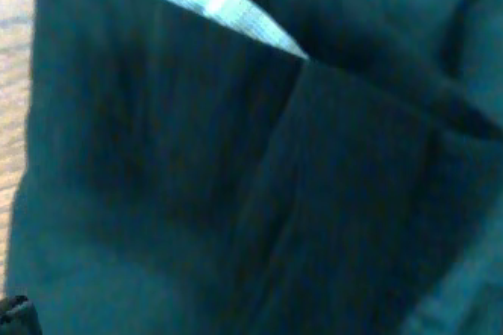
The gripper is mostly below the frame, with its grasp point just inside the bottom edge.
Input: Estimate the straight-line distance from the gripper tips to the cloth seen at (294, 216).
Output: ~81 mm
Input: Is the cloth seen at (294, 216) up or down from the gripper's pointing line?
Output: down
